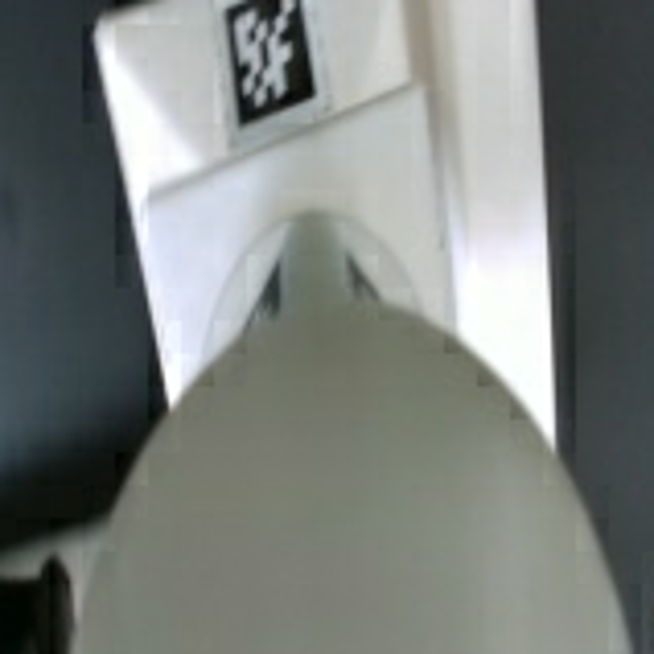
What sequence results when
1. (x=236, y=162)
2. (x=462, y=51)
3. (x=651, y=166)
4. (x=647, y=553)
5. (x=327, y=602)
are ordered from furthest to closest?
(x=647, y=553), (x=651, y=166), (x=462, y=51), (x=236, y=162), (x=327, y=602)

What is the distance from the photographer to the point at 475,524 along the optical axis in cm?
6.3

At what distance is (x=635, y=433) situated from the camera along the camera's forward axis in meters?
0.224

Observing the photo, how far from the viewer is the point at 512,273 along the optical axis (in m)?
0.171

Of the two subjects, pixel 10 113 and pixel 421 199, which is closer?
pixel 421 199

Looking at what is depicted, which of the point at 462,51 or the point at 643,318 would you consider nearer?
the point at 462,51

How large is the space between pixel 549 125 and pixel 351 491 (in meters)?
0.154

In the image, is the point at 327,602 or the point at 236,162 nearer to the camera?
the point at 327,602

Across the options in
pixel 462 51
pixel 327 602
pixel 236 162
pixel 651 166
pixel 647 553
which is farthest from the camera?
pixel 647 553

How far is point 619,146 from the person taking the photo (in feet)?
0.658

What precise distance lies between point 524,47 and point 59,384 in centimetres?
14.2

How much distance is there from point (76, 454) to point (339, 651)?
6.29 inches

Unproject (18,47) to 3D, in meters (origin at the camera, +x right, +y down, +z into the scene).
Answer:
(-0.083, -0.042, 0.172)

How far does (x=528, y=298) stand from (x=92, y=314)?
0.124 metres

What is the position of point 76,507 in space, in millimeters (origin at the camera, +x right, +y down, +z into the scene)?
(-78, 32, 204)

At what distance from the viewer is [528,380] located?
0.585 feet

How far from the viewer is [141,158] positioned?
168 millimetres

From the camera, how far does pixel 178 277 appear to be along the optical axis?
126mm

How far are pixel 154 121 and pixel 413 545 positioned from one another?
0.397ft

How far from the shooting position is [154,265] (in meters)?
0.125

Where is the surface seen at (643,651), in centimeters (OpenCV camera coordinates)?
(11.7, 6.7, 24.5)

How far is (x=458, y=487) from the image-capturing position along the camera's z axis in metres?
0.064

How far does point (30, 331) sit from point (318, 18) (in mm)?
99
